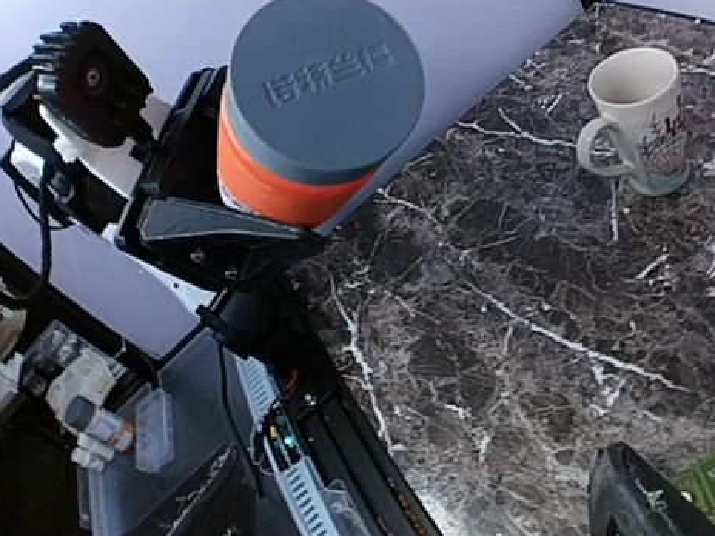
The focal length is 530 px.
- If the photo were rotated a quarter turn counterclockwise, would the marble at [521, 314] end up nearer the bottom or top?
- top
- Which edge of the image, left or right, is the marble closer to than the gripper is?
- right
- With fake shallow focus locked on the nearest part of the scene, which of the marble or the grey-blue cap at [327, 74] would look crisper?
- the grey-blue cap
